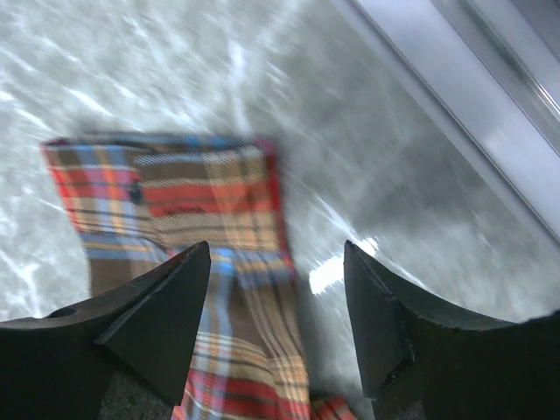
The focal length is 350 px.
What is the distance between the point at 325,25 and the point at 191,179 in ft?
0.274

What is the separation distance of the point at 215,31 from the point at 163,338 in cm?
11.8

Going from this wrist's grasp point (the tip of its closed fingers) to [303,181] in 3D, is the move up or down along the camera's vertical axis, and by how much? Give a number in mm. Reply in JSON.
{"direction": "up", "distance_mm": 31}

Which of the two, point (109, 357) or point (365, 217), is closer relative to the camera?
point (109, 357)

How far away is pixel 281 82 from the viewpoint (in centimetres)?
14.2

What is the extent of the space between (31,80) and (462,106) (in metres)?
0.201

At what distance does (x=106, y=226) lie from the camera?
7.33 inches

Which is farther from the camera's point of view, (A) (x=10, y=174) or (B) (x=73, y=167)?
(A) (x=10, y=174)

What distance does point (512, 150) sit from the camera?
131mm

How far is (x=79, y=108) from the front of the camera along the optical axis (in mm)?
171

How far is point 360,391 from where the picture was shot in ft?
0.650

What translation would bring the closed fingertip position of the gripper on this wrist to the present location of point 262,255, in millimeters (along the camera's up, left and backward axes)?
(-5, 7, -25)

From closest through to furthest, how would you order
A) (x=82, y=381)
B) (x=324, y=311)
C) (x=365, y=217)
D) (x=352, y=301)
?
1. (x=82, y=381)
2. (x=352, y=301)
3. (x=365, y=217)
4. (x=324, y=311)

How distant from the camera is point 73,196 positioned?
17.9cm

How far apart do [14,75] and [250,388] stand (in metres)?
0.205

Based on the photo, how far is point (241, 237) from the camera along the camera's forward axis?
0.166 metres

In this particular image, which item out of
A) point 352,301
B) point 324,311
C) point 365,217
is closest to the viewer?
point 352,301

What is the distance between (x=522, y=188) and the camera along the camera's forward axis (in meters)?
0.135

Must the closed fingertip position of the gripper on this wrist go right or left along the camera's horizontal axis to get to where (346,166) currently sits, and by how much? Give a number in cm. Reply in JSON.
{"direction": "right", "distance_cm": 3.1}

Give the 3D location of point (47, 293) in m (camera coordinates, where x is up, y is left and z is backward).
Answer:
(-0.059, 0.166, -0.235)

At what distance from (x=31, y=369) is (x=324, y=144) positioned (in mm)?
122

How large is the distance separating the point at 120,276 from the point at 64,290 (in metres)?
0.056

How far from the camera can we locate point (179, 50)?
14.7 centimetres

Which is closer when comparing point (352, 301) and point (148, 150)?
point (352, 301)

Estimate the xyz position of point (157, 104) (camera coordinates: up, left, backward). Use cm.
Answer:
(4.8, 6.1, -16.0)

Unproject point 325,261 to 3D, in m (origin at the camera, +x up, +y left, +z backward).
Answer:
(-0.026, -0.019, -0.170)

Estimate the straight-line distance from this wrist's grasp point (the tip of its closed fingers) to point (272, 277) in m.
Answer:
0.032
